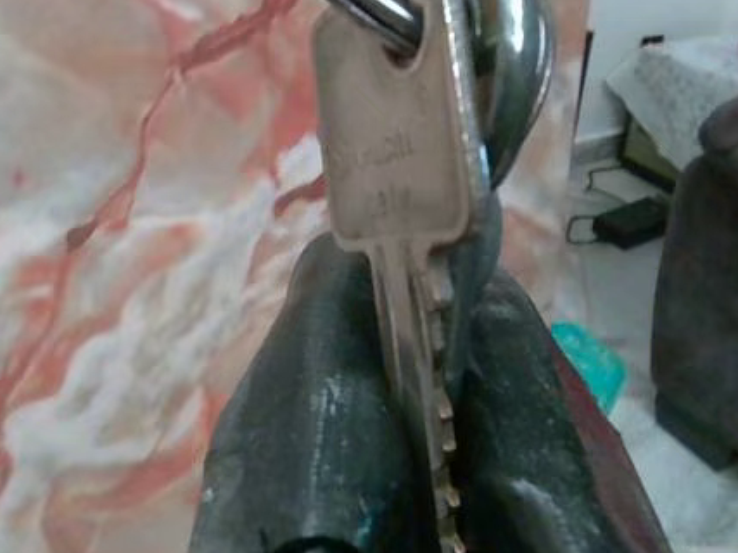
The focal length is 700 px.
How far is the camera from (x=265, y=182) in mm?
276

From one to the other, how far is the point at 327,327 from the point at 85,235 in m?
0.208

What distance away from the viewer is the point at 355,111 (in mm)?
71

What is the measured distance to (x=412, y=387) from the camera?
0.064m

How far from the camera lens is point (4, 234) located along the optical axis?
23.2 cm

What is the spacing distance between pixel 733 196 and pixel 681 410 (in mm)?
349

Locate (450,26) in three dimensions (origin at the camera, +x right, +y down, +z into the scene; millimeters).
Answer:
(7, -22, 60)

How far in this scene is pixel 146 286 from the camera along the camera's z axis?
0.271m

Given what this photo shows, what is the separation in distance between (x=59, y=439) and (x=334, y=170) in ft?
0.844

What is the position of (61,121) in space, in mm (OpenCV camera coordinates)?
(-103, -52, 224)

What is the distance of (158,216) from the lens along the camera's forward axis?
259 mm

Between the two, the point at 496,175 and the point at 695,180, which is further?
the point at 695,180

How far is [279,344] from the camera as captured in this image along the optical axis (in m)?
0.067

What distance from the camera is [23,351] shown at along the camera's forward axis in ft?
0.847

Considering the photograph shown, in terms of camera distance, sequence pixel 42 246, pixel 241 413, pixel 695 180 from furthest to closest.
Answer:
1. pixel 695 180
2. pixel 42 246
3. pixel 241 413

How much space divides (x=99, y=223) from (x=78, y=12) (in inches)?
2.97

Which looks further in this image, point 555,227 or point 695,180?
point 695,180

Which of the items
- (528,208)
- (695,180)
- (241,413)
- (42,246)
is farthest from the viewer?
(695,180)

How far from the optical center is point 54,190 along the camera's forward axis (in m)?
0.234

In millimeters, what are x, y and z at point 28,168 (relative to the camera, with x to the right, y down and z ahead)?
(-115, -36, 225)
